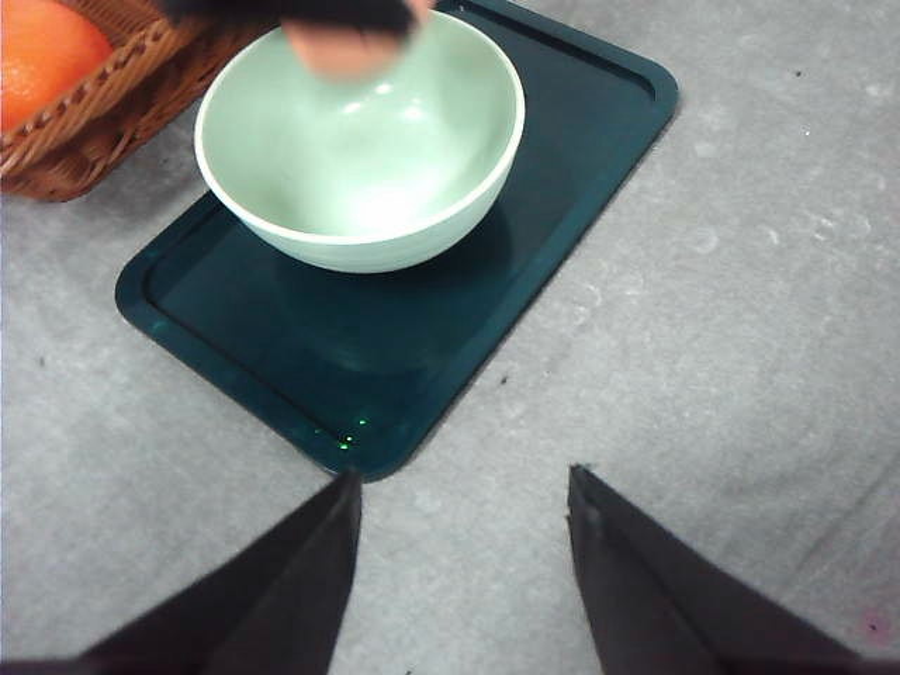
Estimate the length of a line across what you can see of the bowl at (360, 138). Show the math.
Physical size ≈ 12.7 cm
Edges: (199, 167), (522, 128)
Size in the image = √((522 − 199)² + (167 − 128)²) = 325 px
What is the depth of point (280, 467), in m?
0.258
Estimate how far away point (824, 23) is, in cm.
36.5
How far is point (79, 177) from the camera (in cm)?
31.3
